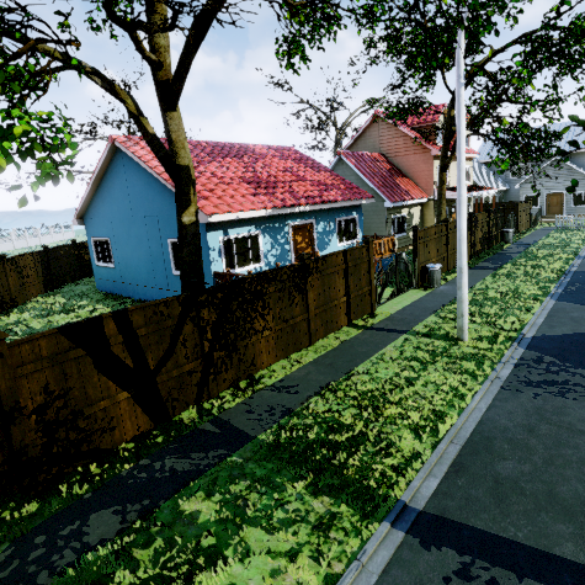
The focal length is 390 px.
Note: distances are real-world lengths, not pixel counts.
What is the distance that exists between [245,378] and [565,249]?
2149 cm

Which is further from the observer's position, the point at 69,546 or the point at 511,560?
the point at 69,546

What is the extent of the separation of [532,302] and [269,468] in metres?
11.5

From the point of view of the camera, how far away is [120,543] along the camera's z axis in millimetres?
5437

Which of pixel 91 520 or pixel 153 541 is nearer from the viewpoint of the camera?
pixel 153 541

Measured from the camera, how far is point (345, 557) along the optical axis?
495cm

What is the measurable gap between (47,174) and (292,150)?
758 inches

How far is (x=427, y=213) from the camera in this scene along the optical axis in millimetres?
26439

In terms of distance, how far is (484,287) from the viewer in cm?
1549

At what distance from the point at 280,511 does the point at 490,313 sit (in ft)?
32.5

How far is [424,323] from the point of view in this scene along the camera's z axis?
12.2 metres

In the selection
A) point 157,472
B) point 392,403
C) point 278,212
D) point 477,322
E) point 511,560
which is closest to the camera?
point 511,560

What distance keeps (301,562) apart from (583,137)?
45606 mm

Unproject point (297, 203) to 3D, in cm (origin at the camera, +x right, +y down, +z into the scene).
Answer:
(26, -369, 1613)

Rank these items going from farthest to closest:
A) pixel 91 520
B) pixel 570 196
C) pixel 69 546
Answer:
1. pixel 570 196
2. pixel 91 520
3. pixel 69 546

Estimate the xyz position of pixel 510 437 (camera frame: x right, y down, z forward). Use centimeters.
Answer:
(377, 249, 662)

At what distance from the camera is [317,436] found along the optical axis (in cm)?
717

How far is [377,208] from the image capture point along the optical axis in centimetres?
2349

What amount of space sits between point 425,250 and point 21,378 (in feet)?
47.0

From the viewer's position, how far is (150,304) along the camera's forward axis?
301 inches

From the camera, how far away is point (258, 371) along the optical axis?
32.3ft

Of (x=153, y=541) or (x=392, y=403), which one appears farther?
(x=392, y=403)

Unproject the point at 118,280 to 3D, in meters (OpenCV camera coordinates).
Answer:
(-8.08, -0.64, 19.36)
